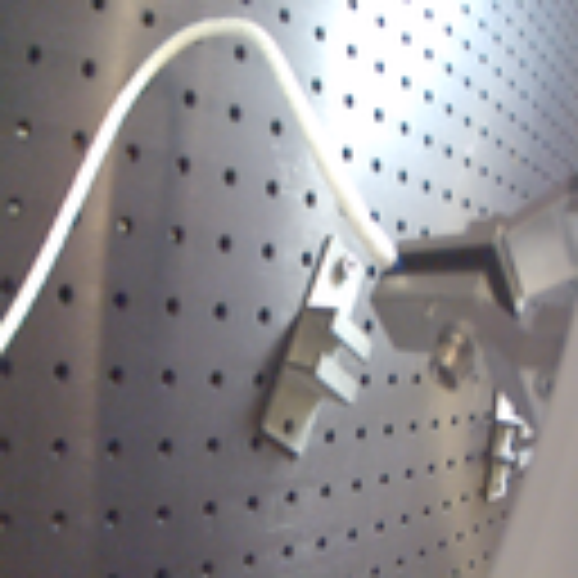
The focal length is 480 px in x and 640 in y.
line length the bracket at (322,368) to the spot at (300,526)	0.08 meters.
the spot at (56,503) / the spot at (508,137) distance	0.39 meters.
depth of the spot at (56,503)	0.18 meters.
deeper object, the spot at (92,544) vs the spot at (300,526)	The spot at (300,526).
